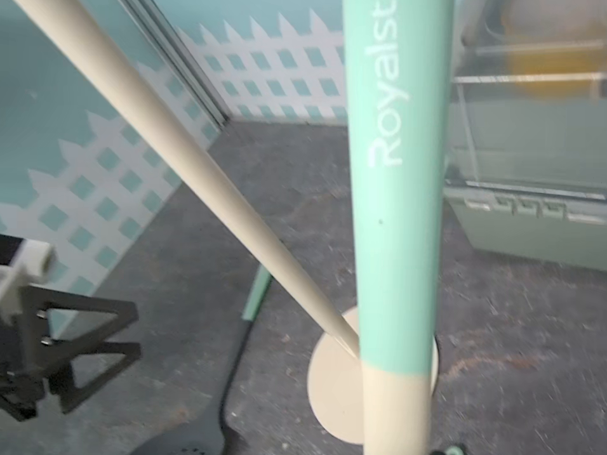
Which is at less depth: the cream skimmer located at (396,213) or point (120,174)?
the cream skimmer located at (396,213)

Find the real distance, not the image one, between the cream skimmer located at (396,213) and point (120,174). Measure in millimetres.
roughly 843 mm

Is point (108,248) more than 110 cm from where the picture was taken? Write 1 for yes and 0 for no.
0

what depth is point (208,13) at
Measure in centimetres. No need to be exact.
roughly 75 cm

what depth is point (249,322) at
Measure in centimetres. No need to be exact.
roughly 54 cm

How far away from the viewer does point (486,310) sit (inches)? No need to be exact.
roughly 16 in

